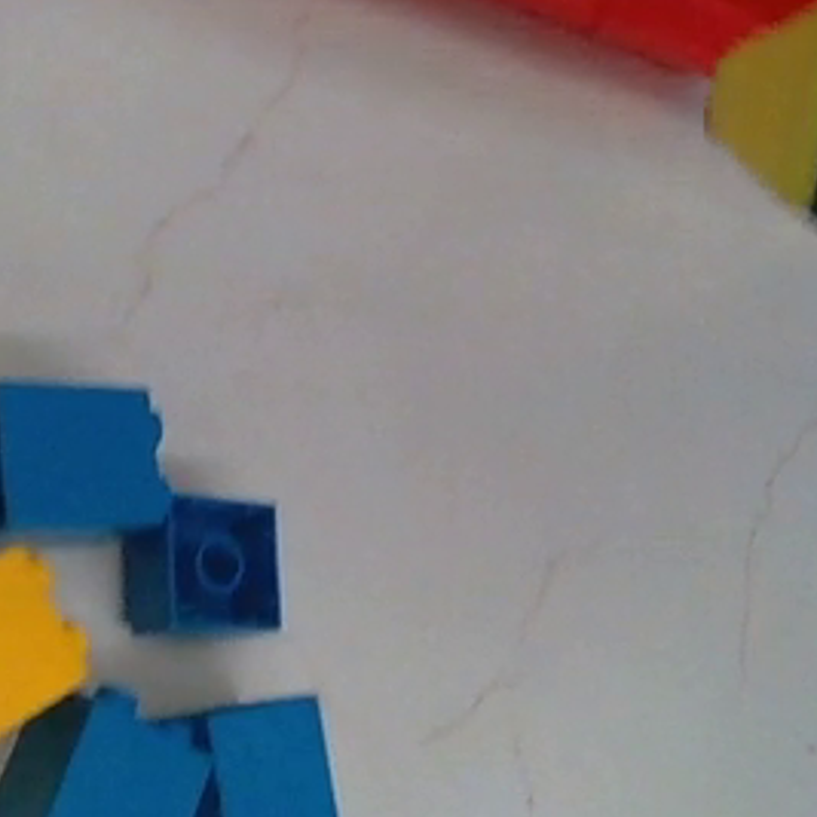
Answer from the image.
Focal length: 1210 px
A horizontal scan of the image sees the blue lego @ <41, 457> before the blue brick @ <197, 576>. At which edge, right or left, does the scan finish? Right.
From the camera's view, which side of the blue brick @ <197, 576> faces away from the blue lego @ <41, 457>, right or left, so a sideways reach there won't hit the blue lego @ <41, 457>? Right.
